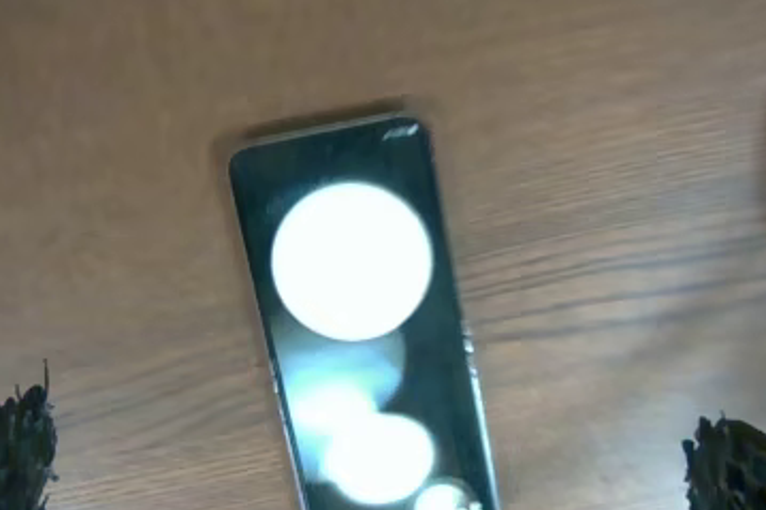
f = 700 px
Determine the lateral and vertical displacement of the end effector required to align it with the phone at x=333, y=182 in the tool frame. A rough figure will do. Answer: 2 cm to the left, 3 cm down
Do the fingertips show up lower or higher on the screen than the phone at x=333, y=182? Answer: lower
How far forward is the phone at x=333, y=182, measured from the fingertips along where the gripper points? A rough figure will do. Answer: about 15 cm
